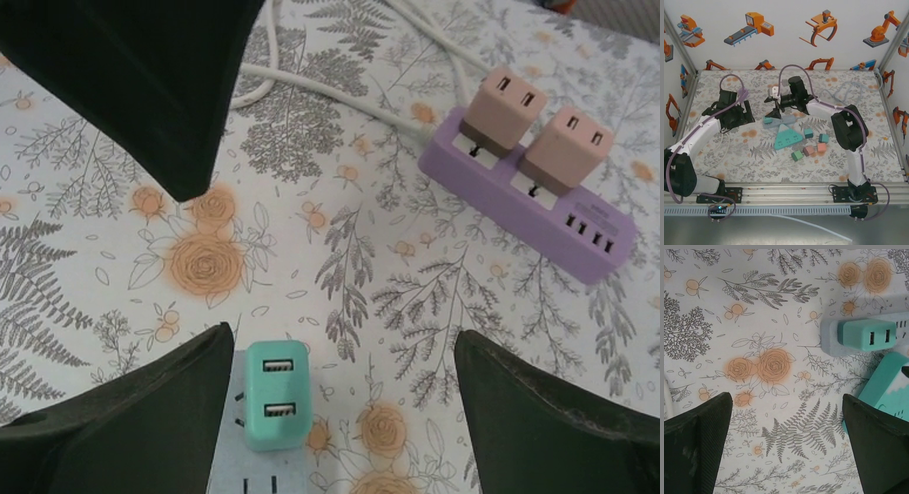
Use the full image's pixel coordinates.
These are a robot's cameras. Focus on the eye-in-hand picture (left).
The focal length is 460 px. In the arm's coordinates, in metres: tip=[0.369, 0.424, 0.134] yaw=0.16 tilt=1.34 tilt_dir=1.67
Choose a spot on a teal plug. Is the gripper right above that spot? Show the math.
Teal plug: at (272, 398)
Where the gripper would land: (316, 376)
Offset right in the image ≈ -0.018 m
Offset up in the image ≈ -0.009 m
Image right, in the arm's axes = (cos(yaw), sin(yaw)) = (cos(0.16), sin(0.16)) = (0.987, 0.159)
Image up, in the arm's axes = (-sin(yaw), cos(yaw)) = (-0.159, 0.987)
Move = offset right × image right + offset up × image up = -0.018 × (0.987, 0.159) + (-0.009) × (-0.159, 0.987) = (-0.016, -0.012) m
New position = tip + move = (0.369, 0.424) + (-0.016, -0.012) = (0.353, 0.412) m
Length of the move = √((-0.016)² + (-0.012)²) = 0.02000 m
Lined up (within 0.02 m)? 0.02000 ≥ 0.02, so no
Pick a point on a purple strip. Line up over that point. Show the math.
Purple strip: at (580, 223)
Where the gripper would land: (316, 376)
Offset right in the image ≈ 0.191 m
Offset up in the image ≈ 0.130 m
Image right, in the arm's axes = (cos(yaw), sin(yaw)) = (cos(0.16), sin(0.16)) = (0.987, 0.159)
Image up, in the arm's axes = (-sin(yaw), cos(yaw)) = (-0.159, 0.987)
Move = offset right × image right + offset up × image up = 0.191 × (0.987, 0.159) + 0.130 × (-0.159, 0.987) = (0.168, 0.159) m
New position = tip + move = (0.369, 0.424) + (0.168, 0.159) = (0.537, 0.583) m
Length of the move = √(0.168² + 0.159²) = 0.231 m
Lined up already (within 0.02 m)? 0.231 ≥ 0.02, so no
